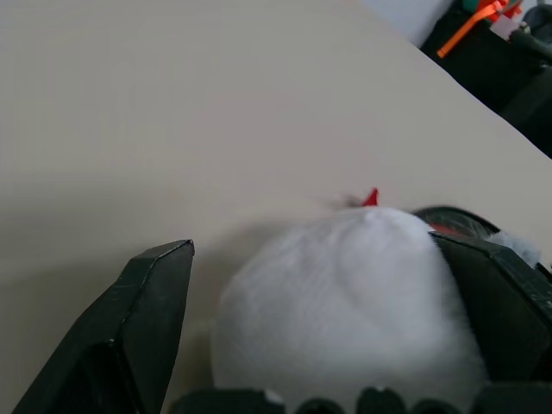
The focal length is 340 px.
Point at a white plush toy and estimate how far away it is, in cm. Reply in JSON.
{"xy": [348, 306], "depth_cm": 7.6}
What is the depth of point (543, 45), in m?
0.845
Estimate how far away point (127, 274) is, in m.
0.072
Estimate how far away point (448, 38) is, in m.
0.983
